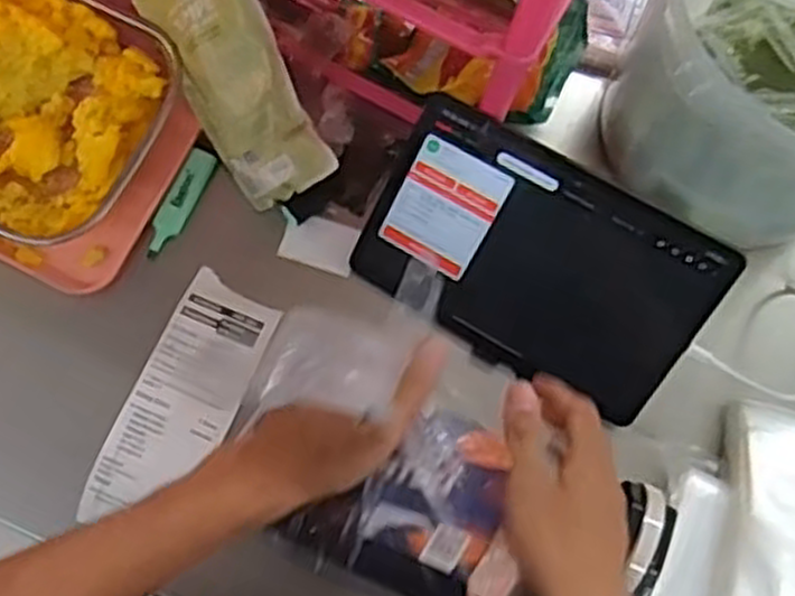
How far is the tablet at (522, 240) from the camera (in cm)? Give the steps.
Endpoints: (388, 178), (691, 344)
Real size ≈ 26.5 cm
Size in pixels = √((691 − 388)² + (344 − 178)²) = 345 px
Focal length ≈ 870 px
Depth = focal length × real size / size in pixels = 870 × 26.5 / 345 = 66.8 cm
